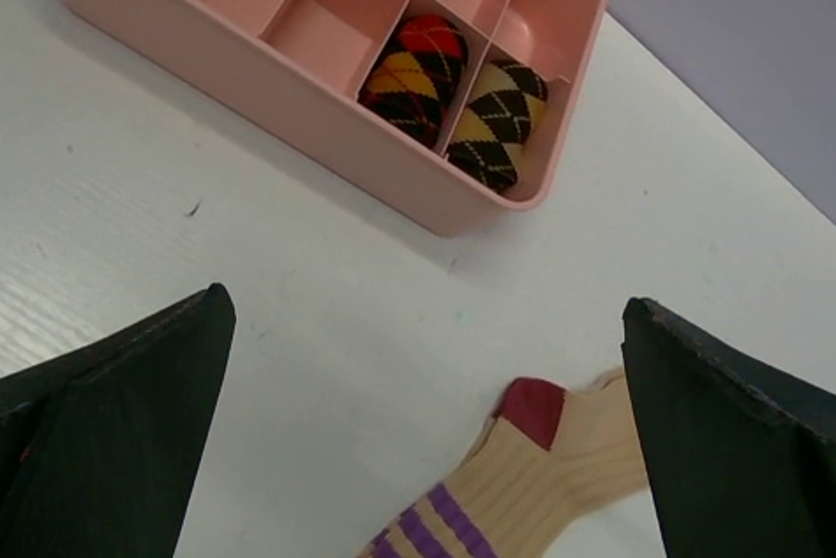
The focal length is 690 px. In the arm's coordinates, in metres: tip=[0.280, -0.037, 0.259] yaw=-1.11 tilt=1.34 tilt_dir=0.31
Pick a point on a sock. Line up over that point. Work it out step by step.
Sock: at (558, 454)
Going straight down, the gripper lands at: (183, 430)
Offset right in the picture ~ 0.224 m
Offset up in the picture ~ 0.001 m
Picture right, in the arm's axes = (cos(yaw), sin(yaw)) = (cos(-1.11), sin(-1.11)) = (0.445, -0.896)
Picture up, in the arm's axes = (-sin(yaw), cos(yaw)) = (0.896, 0.445)
Move = offset right * picture right + offset up * picture up = 0.224 * (0.445, -0.896) + 0.001 * (0.896, 0.445) = (0.101, -0.200) m
New position = tip + move = (0.280, -0.037) + (0.101, -0.200) = (0.381, -0.237) m
Length of the move = sqrt(0.101**2 + (-0.200)**2) = 0.224 m
Lined up before moving (within 0.02 m)? 0.224 >= 0.02, so no
